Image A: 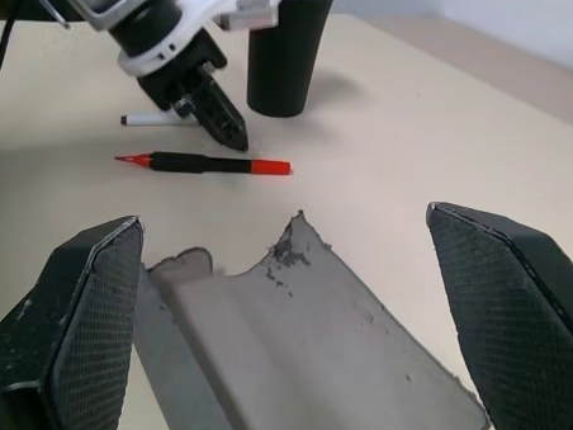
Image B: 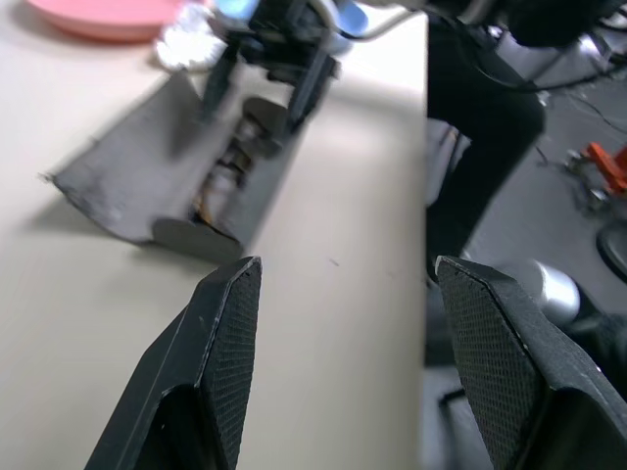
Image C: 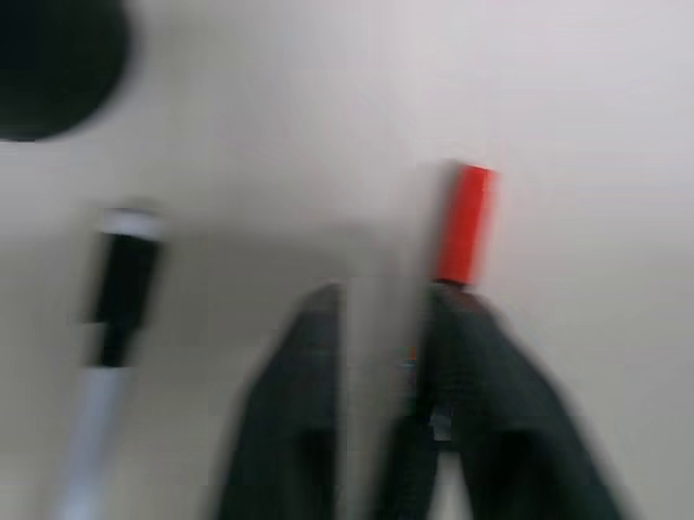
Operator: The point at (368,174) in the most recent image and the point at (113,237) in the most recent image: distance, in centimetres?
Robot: ~7.2 cm.
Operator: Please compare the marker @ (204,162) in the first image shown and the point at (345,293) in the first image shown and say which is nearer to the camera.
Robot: The point at (345,293) in the first image shown.
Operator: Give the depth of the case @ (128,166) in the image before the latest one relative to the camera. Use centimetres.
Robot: ~26.0 cm.
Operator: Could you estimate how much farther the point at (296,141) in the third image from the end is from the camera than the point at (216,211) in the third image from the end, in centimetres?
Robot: ~10.4 cm.
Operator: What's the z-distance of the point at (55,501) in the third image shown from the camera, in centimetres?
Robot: ~10.8 cm.
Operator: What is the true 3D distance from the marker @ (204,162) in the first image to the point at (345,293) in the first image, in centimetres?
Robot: ~18.0 cm.
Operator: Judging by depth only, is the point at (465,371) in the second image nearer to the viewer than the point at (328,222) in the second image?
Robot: Yes.
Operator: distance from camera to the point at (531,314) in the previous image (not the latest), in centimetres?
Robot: ~7.0 cm.
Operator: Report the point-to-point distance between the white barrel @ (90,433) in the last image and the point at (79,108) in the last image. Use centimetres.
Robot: ~9.0 cm.
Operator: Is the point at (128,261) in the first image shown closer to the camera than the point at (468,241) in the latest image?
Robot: Yes.
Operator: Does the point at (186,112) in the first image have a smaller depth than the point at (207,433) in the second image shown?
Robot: No.
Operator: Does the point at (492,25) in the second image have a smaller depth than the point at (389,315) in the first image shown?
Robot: No.
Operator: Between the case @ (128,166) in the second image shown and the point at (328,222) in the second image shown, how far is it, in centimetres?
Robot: ~14.0 cm.
